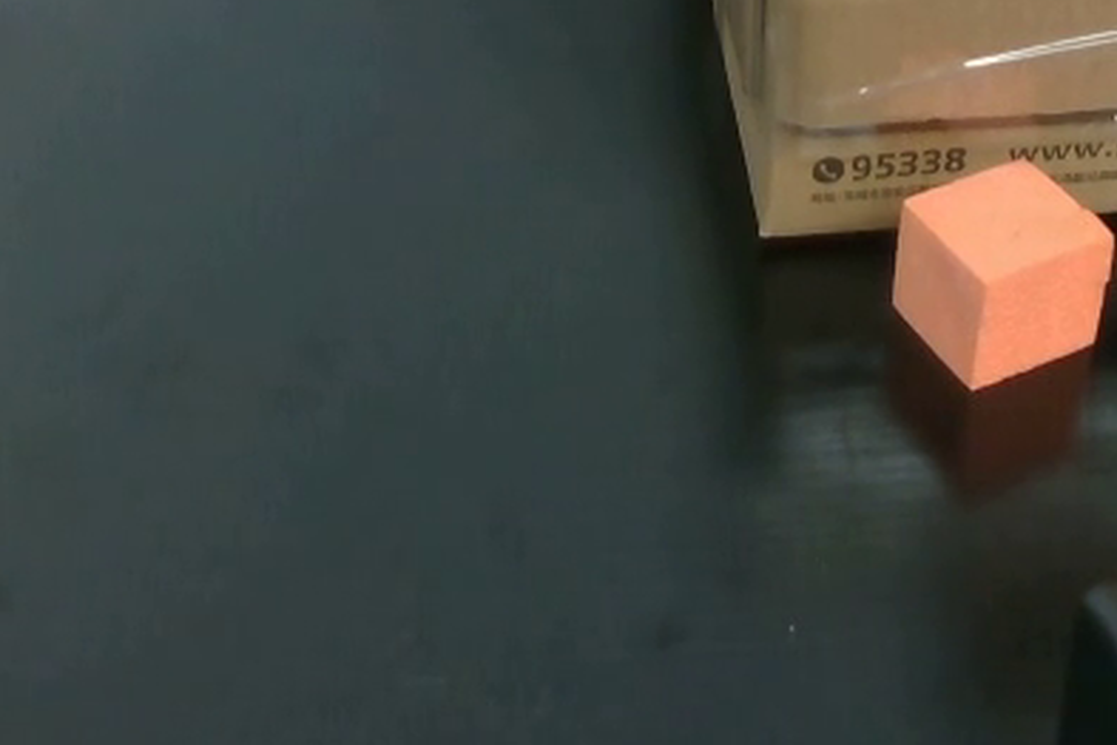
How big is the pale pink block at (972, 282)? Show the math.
Real span ≈ 5.7 cm
Edge pixels: (898, 311), (1111, 231)
Apparent span = √((1111 − 898)² + (311 − 231)²) = 228 px
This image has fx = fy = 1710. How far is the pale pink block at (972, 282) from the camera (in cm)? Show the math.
Distance from the camera = focal length × real span ÷ apparent span = 1710 × 5.7 ÷ 228 = 42.8 cm
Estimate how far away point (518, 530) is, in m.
0.396
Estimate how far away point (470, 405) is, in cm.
42.8
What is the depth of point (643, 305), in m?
0.453
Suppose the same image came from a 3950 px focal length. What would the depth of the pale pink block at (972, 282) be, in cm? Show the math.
Distance from the camera = focal length × real span ÷ apparent span = 3950 × 5.7 ÷ 228 = 98.8 cm
